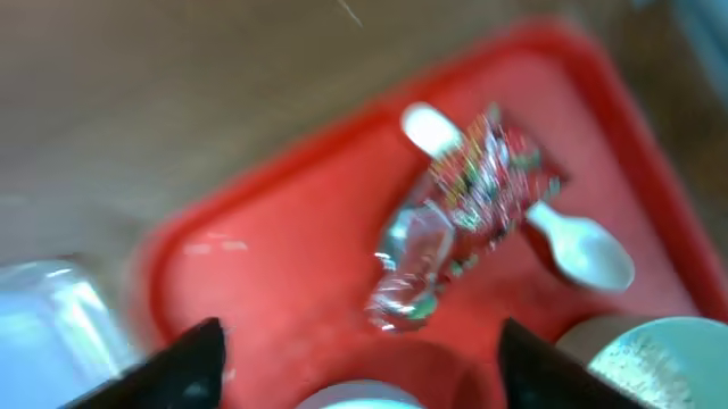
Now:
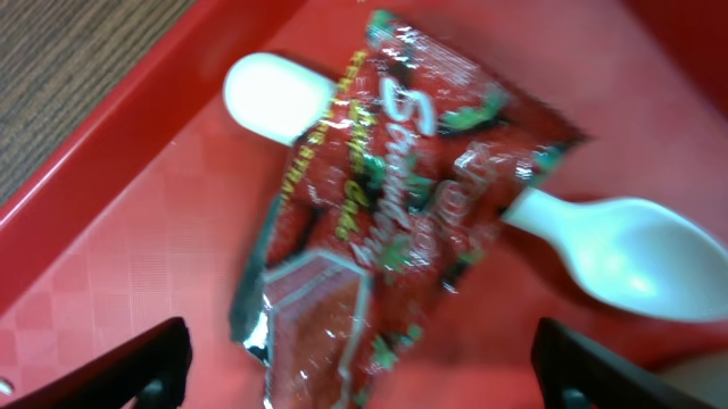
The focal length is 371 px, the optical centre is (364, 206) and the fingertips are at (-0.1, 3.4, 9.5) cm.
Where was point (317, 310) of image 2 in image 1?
[426, 239]
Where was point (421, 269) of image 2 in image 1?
[481, 230]
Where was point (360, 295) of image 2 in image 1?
[447, 237]
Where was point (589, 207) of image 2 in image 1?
[568, 219]
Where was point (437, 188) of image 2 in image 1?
[501, 189]
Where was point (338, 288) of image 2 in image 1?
[439, 230]
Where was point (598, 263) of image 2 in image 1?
[567, 249]
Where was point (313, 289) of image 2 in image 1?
[427, 226]
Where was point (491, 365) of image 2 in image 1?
[500, 298]
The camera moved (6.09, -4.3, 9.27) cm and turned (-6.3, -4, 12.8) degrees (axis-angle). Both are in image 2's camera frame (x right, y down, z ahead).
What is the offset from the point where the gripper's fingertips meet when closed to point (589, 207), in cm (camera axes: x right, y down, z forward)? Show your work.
Match in image 1: (568, 219)
Lens distortion: small
With the camera's turn undone = (568, 219) rotated by (6.3, 4, -12.8) degrees = (598, 127)
Disparity in y = 127 - 207 = -80 px
Pixels from centre = 127 - 206 = -79 px
Depth = (focal length · move down - pixels from centre · move ahead) / disparity = (371 · (-4.3) - (-79) · 9.27) / (-80) = (-1595.3 - (-732.33)) / (-80) = -862.97 / (-80) = 10.8 cm
Right of the camera = (x - centre x) · depth / focal length = (589 - 364) · 10.8 / 371 = 6.5 cm
Down from the camera = (y - centre y) · depth / focal length = (207 - 206) · 10.8 / 371 = 0.0 cm
From the fingertips = (right, down, depth) - fingertips = (6.5, 0.0, 10.8) - (-0.1, 3.4, 9.5) = (6.6, -3.4, 1.3) cm
Would the fingertips close on that exact spot? no
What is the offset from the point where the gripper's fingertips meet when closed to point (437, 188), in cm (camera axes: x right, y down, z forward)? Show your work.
Match in image 1: (501, 189)
Lens distortion: small
With the camera's turn undone = (501, 189) rotated by (6.3, 4, -12.8) degrees = (521, 113)
Disparity in x = 521 - 437 = 84 px
Pixels from centre = 521 - 364 = 157 px
Depth = (focal length · move right - pixels from centre · move ahead) / disparity = (371 · 6.09 - 157 · 9.27) / 84 = (2259.39 - 1455.39) / 84 = 804 / 84 = 9.6 cm
Right of the camera = (x - centre x) · depth / focal length = (437 - 364) · 9.6 / 371 = 1.9 cm
Down from the camera = (y - centre y) · depth / focal length = (188 - 206) · 9.6 / 371 = -0.5 cm
From the fingertips = (right, down, depth) - fingertips = (1.9, -0.5, 9.6) - (-0.1, 3.4, 9.5) = (2.0, -3.9, 0.1) cm
Would the fingertips close on that exact spot? no
